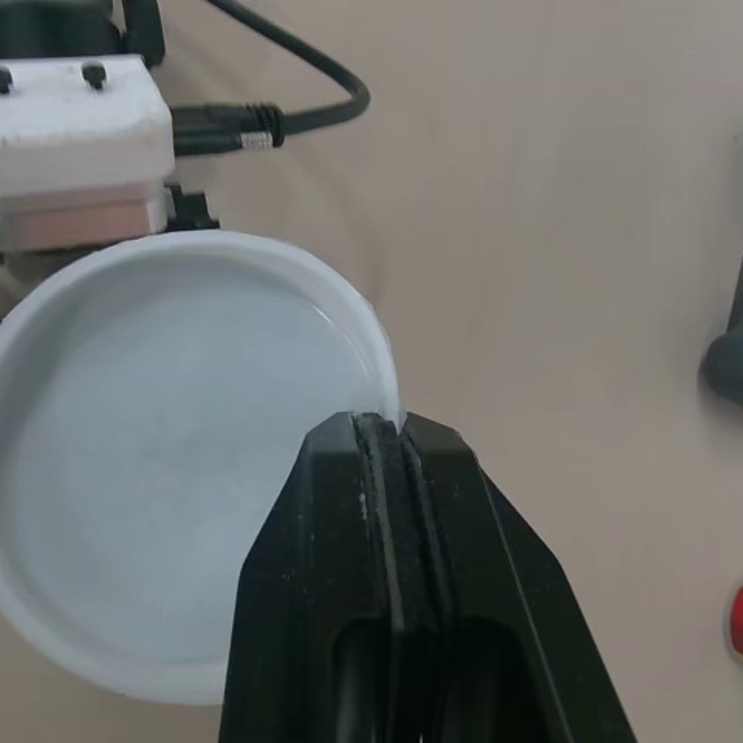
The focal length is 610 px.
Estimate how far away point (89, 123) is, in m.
0.138
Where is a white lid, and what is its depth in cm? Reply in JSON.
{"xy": [143, 403], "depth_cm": 10.5}
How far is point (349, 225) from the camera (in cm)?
28.3
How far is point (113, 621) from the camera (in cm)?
9.6
